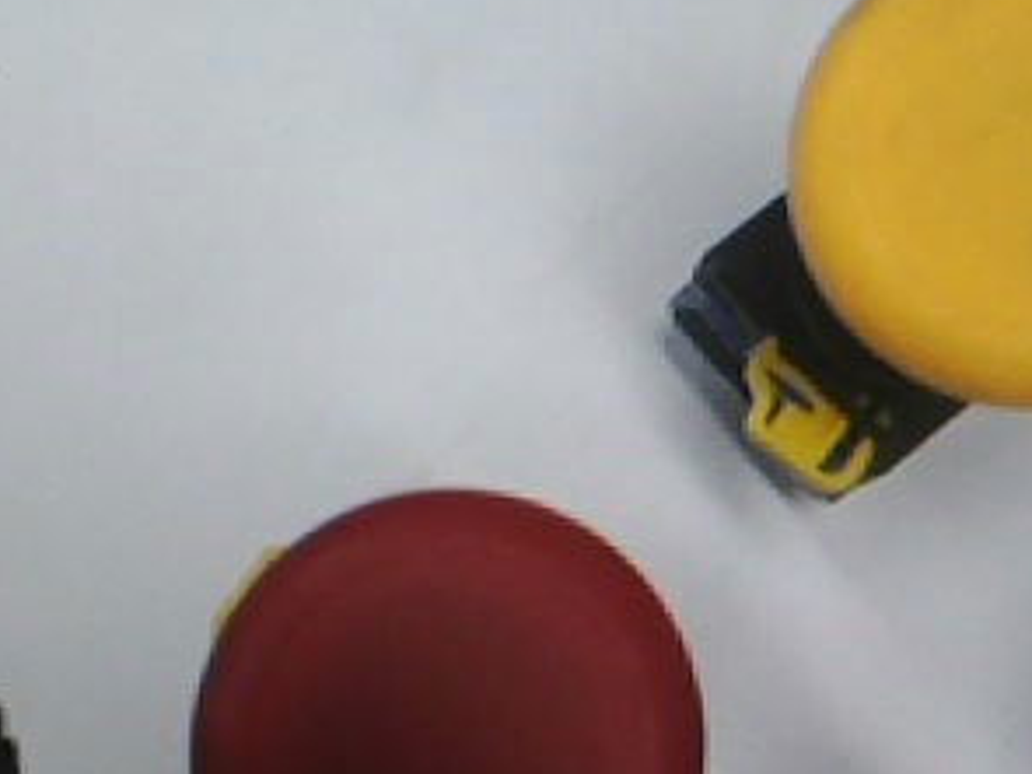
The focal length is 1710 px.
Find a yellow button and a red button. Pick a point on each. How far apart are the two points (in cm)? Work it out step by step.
Yellow button: pixel (1030, 162), depth ≈ 13.5 cm
Red button: pixel (446, 747), depth ≈ 12.7 cm
Difference across the image ≈ 6.3 cm
Depth difference = 13.5 - 12.7 = 0.8 cm
Distance = sqrt(difference across the image^2 + depth difference^2) = sqrt(6.3^2 + 0.8^2) = 6.4 cm
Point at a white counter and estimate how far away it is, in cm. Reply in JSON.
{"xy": [120, 295], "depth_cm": 20.6}
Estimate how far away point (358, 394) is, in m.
0.205
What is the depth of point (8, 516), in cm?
20.2
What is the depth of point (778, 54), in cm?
21.3
